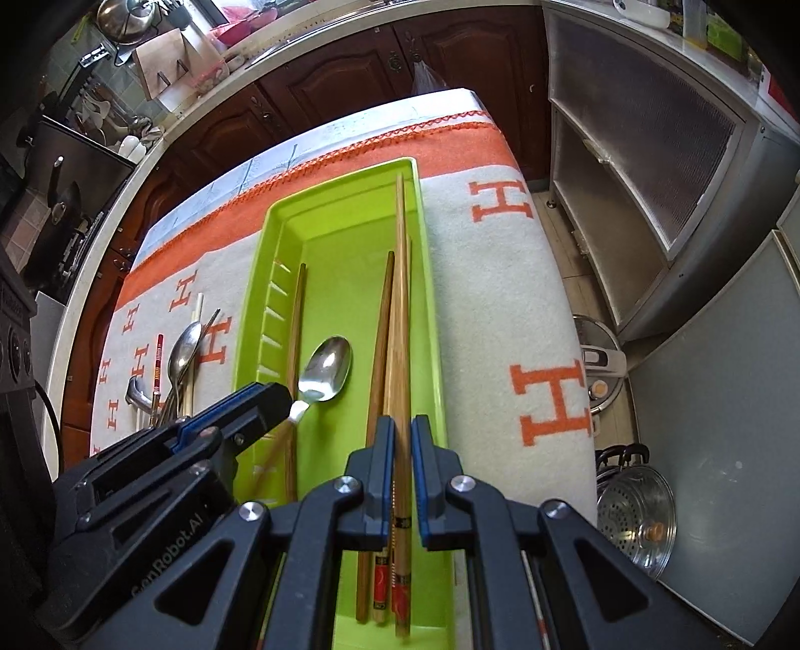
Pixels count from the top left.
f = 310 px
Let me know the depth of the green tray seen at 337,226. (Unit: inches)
The camera is 8.9 inches from the green tray seen at 337,226.

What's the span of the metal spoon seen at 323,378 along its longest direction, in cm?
Approximately 6.3 centimetres.

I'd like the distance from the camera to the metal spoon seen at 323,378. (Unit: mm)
The depth is 178 millimetres.

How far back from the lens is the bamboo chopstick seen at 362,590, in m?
It's 0.132 metres away.

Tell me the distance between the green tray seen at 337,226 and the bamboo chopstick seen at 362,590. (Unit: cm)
Approximately 25.4 centimetres.

